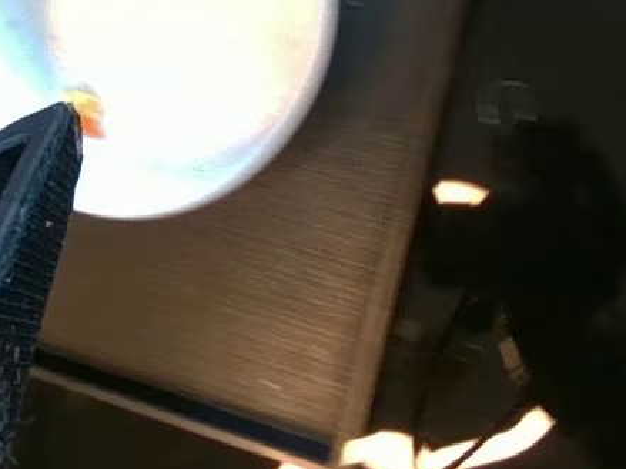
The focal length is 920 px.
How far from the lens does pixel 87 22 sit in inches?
12.41

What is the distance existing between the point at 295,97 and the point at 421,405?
4.26 inches

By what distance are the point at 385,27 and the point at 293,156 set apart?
0.05m

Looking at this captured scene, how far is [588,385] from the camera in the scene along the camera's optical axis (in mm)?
289

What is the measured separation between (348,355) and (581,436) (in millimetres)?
77

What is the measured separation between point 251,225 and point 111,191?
47 mm

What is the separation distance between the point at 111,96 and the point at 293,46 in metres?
0.07

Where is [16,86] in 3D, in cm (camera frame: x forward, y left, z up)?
(29.5, 9.5, 4.8)

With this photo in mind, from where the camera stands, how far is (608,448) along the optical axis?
0.29 m

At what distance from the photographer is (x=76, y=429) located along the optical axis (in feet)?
1.08

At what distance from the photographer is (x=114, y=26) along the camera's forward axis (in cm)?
31.3

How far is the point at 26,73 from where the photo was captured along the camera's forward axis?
301mm

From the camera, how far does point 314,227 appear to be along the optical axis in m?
0.30

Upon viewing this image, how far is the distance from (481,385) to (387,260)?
0.05 meters

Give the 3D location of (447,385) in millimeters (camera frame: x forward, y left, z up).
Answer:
(299, -43, -48)

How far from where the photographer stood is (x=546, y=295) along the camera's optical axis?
29.0 cm

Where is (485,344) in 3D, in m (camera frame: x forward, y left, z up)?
(0.296, -0.055, -0.035)

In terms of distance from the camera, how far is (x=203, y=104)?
306 millimetres
